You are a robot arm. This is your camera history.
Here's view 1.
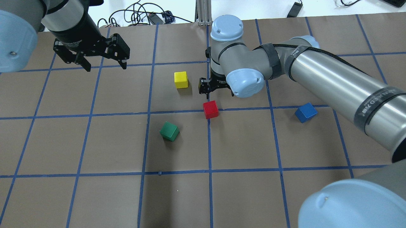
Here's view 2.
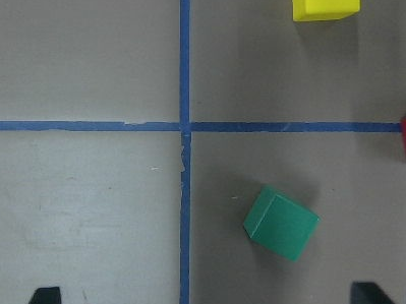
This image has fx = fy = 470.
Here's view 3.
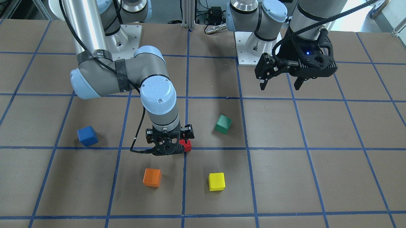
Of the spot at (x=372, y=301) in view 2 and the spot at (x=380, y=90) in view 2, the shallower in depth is the spot at (x=372, y=301) in view 2.
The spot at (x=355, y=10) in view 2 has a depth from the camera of 17.1 inches.
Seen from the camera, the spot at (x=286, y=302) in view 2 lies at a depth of 20.3 inches.
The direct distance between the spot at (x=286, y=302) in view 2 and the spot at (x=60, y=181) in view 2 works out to 10.6 inches.
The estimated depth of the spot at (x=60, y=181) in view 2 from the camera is 19.0 inches.
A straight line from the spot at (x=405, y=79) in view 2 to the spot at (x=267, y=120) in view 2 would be 5.7 inches long.
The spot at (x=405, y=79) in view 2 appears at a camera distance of 19.5 inches.
